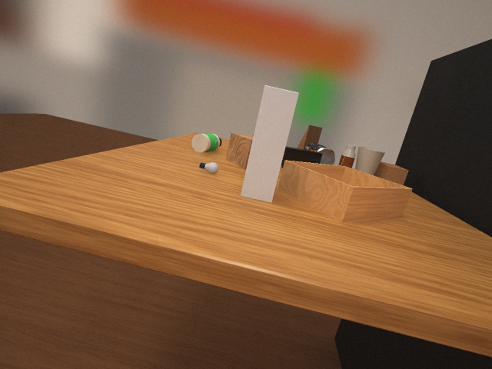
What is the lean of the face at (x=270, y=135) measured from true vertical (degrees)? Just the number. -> 0
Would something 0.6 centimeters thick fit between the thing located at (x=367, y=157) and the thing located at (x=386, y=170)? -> Yes.
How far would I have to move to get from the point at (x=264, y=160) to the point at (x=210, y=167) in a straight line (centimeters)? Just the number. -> 14.5
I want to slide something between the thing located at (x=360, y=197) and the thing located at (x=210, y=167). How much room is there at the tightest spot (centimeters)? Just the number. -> 12.2
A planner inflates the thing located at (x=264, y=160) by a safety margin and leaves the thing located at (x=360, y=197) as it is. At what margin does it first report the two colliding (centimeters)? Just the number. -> 1.8
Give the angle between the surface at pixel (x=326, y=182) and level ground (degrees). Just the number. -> 90
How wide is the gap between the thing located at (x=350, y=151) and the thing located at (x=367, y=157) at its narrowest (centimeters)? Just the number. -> 1.3
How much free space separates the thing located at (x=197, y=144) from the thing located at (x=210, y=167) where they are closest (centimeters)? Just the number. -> 18.9
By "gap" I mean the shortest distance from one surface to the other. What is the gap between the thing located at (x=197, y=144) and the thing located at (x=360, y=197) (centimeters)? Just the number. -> 27.5
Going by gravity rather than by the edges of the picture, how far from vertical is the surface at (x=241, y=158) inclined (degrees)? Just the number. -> 0
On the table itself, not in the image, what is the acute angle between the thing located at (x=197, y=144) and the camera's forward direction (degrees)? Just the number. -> 18
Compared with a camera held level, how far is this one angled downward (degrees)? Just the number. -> 14
